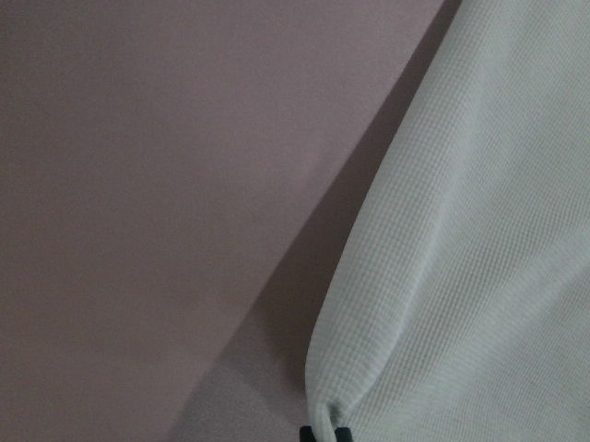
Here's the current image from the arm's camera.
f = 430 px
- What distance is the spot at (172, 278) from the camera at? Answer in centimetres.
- 16.9 centimetres
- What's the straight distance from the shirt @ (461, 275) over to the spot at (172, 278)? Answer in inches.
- 4.9 inches
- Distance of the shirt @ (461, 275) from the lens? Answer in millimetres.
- 193 millimetres
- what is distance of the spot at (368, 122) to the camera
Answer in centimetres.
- 18.8 centimetres
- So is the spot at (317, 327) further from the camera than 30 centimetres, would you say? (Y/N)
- N
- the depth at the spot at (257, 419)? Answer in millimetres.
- 180 millimetres
